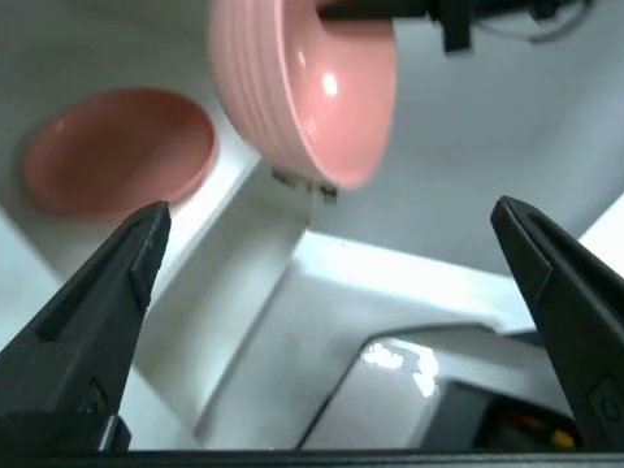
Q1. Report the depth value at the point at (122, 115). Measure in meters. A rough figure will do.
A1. 0.43 m

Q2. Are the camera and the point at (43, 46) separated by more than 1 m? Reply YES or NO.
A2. NO

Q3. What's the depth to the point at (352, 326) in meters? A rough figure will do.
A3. 0.76 m

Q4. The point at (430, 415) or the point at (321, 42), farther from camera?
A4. the point at (430, 415)

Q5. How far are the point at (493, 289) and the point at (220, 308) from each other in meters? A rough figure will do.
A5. 0.53 m

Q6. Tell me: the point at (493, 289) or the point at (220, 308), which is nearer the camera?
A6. the point at (220, 308)

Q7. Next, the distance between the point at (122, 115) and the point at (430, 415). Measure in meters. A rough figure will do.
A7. 0.46 m

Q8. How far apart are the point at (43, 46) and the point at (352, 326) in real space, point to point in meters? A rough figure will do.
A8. 0.62 m

